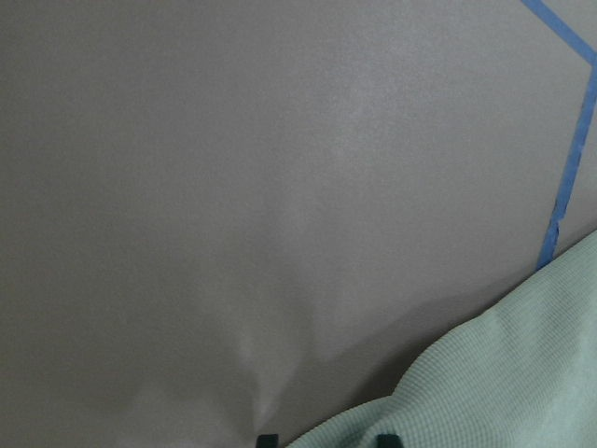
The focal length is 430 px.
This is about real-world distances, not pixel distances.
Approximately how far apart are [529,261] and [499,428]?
0.286 feet

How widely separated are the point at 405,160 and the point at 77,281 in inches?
5.51

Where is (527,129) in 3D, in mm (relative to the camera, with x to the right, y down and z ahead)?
(120, -51, 227)

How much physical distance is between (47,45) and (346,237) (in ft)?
0.417

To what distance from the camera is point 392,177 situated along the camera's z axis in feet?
0.630

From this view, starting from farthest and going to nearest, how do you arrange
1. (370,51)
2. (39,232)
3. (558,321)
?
(558,321) → (370,51) → (39,232)

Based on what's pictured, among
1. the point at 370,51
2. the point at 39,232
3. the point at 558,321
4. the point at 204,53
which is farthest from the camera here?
the point at 558,321

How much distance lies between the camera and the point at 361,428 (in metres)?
0.168

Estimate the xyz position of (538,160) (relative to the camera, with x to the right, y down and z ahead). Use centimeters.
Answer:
(12.7, -3.5, 23.0)

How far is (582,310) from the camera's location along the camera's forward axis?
0.221 m

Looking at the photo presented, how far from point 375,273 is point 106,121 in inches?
4.68

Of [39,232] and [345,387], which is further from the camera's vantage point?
[345,387]

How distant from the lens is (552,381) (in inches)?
7.85

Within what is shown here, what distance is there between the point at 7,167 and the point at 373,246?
136 millimetres

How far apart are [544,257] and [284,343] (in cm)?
15.0

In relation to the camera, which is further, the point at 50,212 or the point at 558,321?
the point at 558,321

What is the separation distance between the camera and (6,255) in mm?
134

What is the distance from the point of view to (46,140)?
0.459ft

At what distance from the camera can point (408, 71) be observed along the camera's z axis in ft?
0.650

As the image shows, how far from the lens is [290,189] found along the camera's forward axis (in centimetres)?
17.2

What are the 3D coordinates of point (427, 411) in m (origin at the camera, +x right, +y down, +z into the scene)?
(0.050, 0.071, 0.168)

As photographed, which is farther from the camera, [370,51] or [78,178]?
[370,51]

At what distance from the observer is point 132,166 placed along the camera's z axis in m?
0.150
